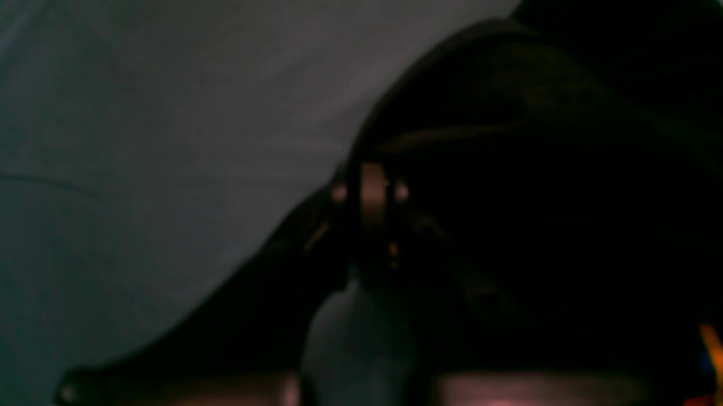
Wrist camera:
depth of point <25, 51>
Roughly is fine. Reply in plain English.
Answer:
About 163 millimeters.
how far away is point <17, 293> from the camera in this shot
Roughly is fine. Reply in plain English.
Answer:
Close to 165 millimeters.
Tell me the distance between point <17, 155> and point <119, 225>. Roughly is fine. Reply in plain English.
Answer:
Straight line: 72 millimeters.
